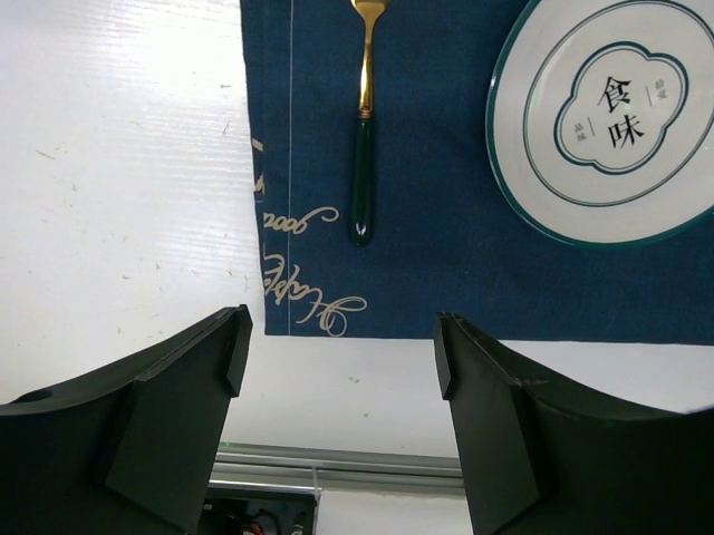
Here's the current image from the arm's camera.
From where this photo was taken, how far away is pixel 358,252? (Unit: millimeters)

302 millimeters

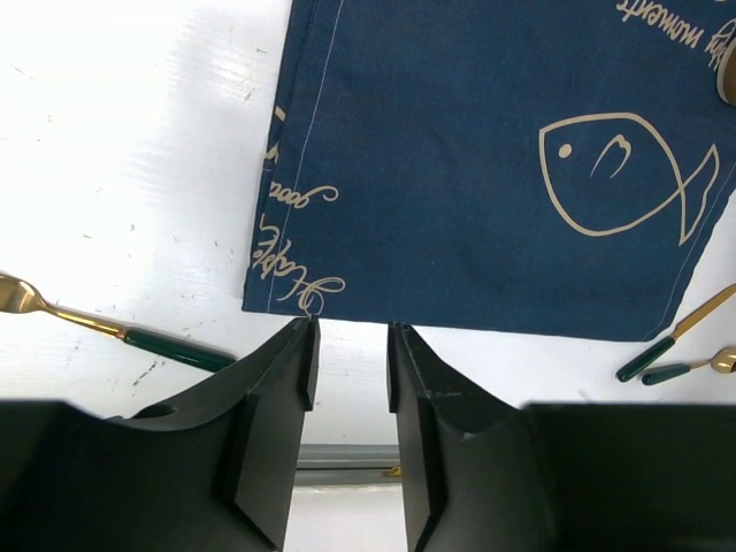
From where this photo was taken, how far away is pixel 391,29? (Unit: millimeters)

284 millimeters

